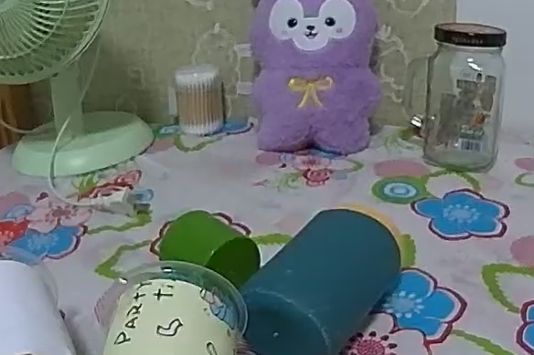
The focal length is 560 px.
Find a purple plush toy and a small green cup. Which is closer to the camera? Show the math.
Purple plush toy: at (315, 55), depth ~ 56.5 cm
Small green cup: at (214, 244), depth ~ 34.1 cm
Compare the depths: 34.1 < 56.5
Closer: small green cup
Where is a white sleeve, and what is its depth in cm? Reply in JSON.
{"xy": [8, 324], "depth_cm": 24.1}
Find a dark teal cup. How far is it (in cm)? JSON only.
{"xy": [324, 287], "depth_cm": 29.7}
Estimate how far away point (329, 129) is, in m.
0.586
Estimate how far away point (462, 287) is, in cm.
37.9
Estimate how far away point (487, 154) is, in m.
0.551
